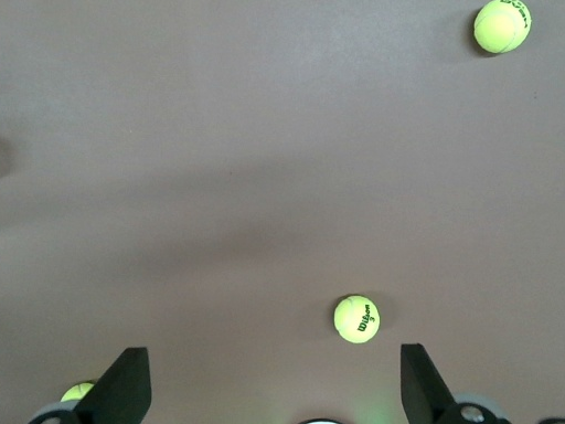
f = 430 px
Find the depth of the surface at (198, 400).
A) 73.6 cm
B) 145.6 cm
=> A
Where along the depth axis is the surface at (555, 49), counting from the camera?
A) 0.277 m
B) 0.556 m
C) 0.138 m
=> B
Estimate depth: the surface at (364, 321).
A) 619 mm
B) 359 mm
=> A
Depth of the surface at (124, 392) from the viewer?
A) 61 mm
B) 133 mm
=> B
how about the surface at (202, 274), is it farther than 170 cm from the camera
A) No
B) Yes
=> A
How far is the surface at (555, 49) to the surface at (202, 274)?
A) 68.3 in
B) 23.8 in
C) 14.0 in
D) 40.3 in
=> B
